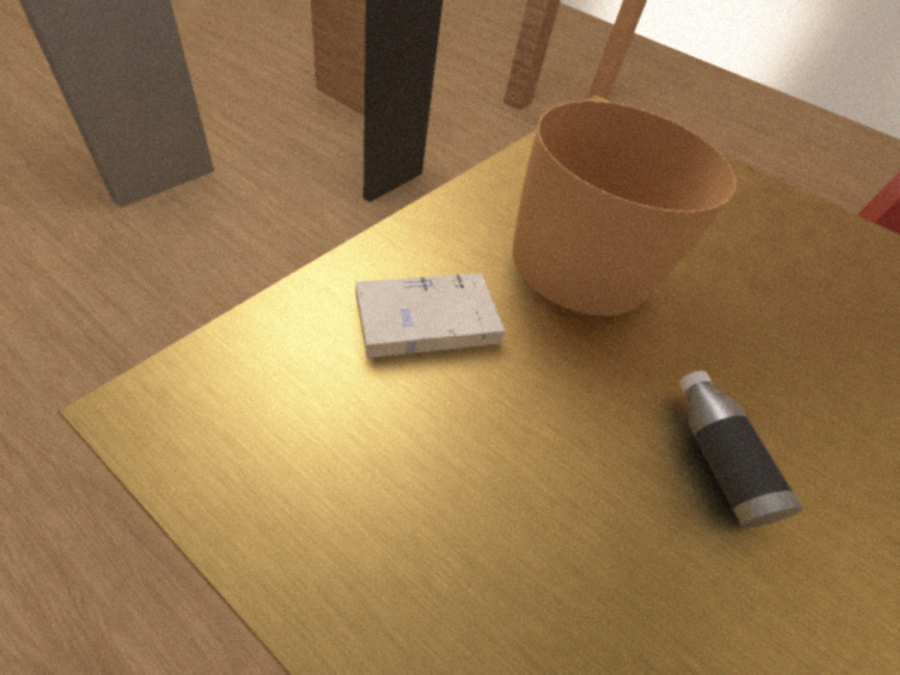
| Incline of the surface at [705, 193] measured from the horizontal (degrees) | 87 degrees |
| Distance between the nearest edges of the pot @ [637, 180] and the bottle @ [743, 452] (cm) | 11.5 cm |
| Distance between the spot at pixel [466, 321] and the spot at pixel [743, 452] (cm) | 30.1 cm |
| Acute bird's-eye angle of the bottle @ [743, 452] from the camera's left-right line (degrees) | 81 degrees |
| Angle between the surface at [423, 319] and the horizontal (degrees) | 0 degrees |
